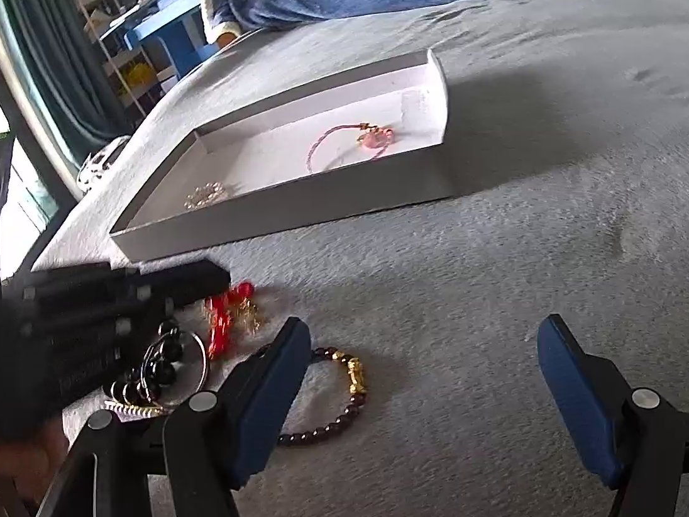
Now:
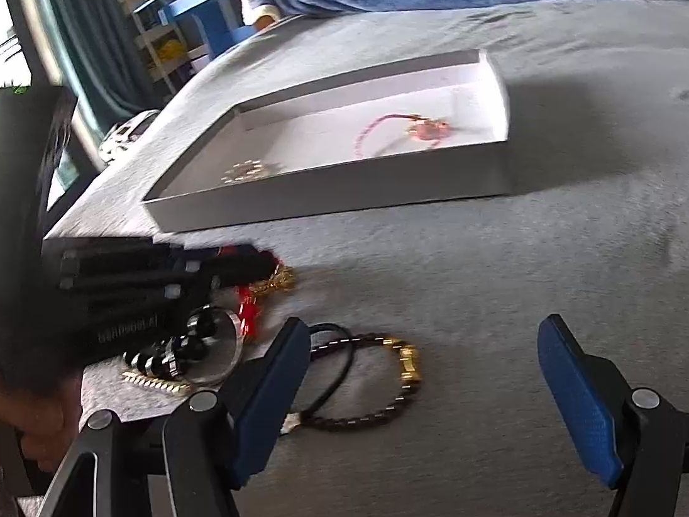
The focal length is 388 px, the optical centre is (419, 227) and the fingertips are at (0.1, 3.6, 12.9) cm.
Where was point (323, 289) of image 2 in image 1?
[275, 308]
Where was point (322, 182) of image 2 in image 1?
[276, 200]
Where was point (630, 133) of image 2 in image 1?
[581, 120]
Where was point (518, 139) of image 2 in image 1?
[464, 139]
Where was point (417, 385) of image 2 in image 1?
[362, 397]
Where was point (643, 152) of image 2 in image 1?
[594, 139]
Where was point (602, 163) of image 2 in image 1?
[551, 154]
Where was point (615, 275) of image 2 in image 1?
[562, 271]
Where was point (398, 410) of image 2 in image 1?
[345, 423]
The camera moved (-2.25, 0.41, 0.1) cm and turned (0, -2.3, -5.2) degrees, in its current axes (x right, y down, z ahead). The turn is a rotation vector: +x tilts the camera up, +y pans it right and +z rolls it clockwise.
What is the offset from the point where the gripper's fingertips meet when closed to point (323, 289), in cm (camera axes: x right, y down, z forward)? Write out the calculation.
Same point in image 1: (275, 308)
Lens distortion: too large to triangulate
Estimated depth: about 20.1 cm
Right of the camera: about -5.2 cm
Down from the camera: about 3.3 cm
Offset = (right, down, depth) - fingertips = (-5.2, 3.3, 20.1) - (0.1, 3.6, 12.9) = (-5.3, -0.3, 7.2) cm
If I closed now, would that point be between the fingertips? no
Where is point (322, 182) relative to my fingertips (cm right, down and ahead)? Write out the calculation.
Same point in image 1: (276, 200)
Lens distortion: too large to triangulate
Estimated depth: about 23.1 cm
Right of the camera: about -6.0 cm
Down from the camera: about -2.7 cm
Offset = (right, down, depth) - fingertips = (-6.0, -2.7, 23.1) - (0.1, 3.6, 12.9) = (-6.1, -6.3, 10.2) cm
If I closed now, would that point be between the fingertips? no
